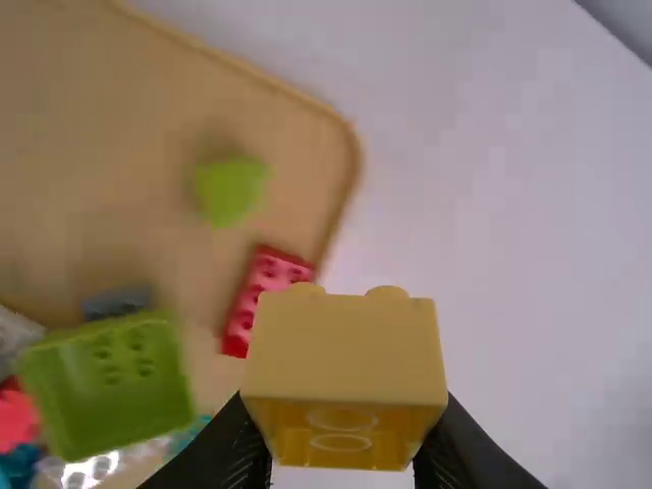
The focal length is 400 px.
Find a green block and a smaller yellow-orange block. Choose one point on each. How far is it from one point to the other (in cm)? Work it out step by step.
Green block: at (227, 183), depth ≈ 21.0 cm
Smaller yellow-orange block: at (344, 391), depth ≈ 6.2 cm
Difference in the image plane ≈ 8.1 cm
Depth difference = 21.0 - 6.2 = 14.8 cm
Distance = √(difference in the image plane² + depth difference²) = √(8.1² + 14.8²) = 16.9 cm
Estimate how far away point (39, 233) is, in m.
0.198
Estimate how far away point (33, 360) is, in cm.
17.2
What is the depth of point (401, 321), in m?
0.069
